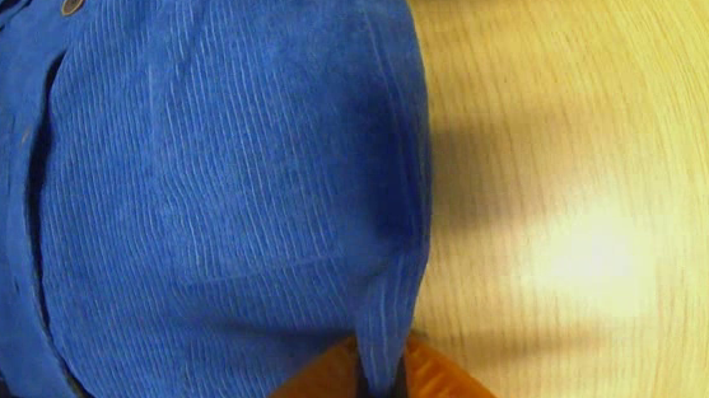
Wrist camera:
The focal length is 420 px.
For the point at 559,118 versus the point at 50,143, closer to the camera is the point at 559,118.
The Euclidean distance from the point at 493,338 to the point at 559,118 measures 0.086 m.
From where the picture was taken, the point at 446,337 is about 0.127 m away.
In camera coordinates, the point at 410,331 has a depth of 0.130 m.
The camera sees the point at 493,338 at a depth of 0.123 m.
